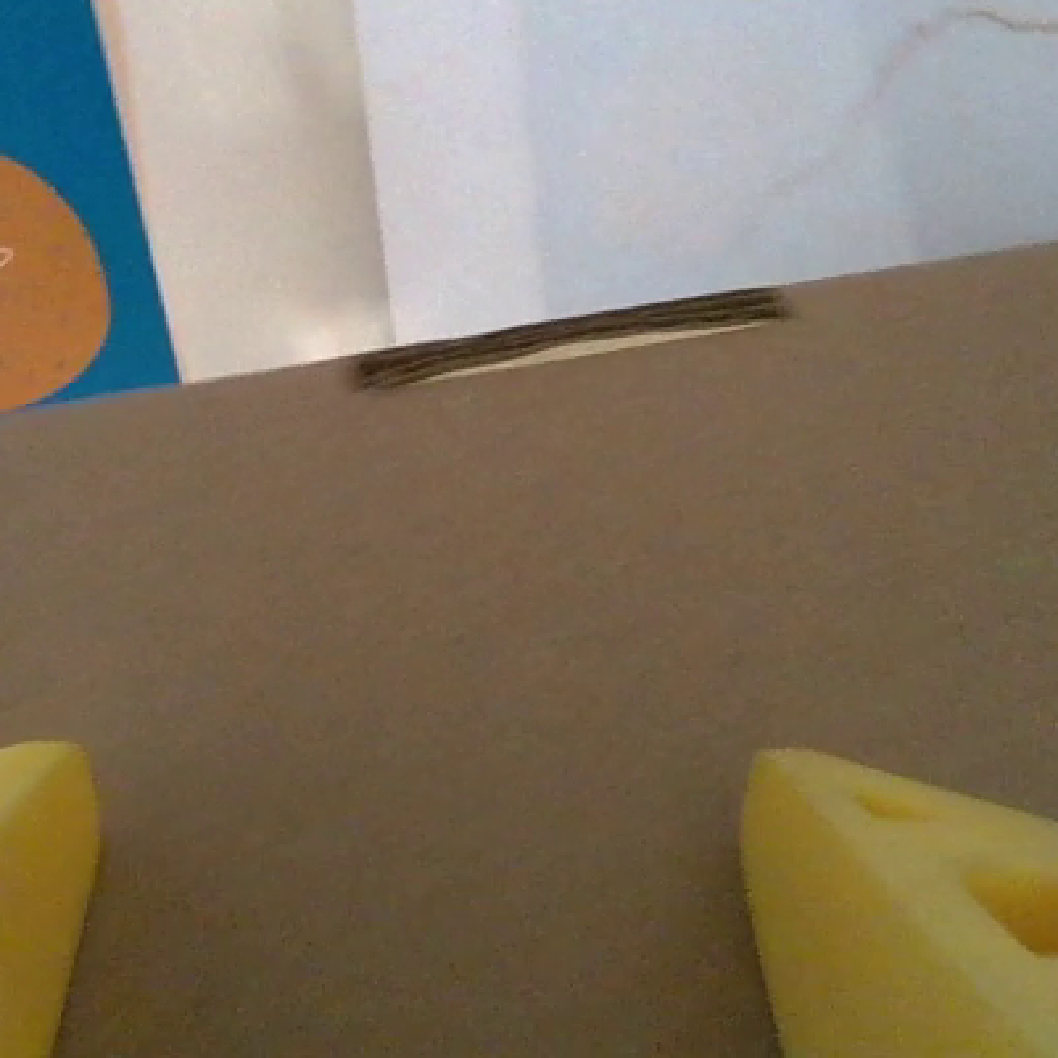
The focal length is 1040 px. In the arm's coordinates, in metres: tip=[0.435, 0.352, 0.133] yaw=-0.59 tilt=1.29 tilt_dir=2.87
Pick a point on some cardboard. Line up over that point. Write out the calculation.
Cardboard: pixel (420, 668)
Spot straight below the gripper: (965, 636)
Offset right in the picture: about -0.016 m
Offset up in the picture: about -0.006 m
Picture right, in the arm's axes = (cos(yaw), sin(yaw)) = (cos(-0.59), sin(-0.59)) = (0.831, -0.556)
Picture up, in the arm's axes = (-sin(yaw), cos(yaw)) = (0.556, 0.831)
Move = offset right * picture right + offset up * picture up = -0.016 * (0.831, -0.556) + (-0.006) * (0.556, 0.831) = (-0.017, 0.004) m
New position = tip + move = (0.435, 0.352) + (-0.017, 0.004) = (0.418, 0.356) m
Distance to move = sqrt((-0.017)^2 + 0.004^2) = 0.017 m
Lined up before moving (within 0.02 m)? 0.017 < 0.02, so yes
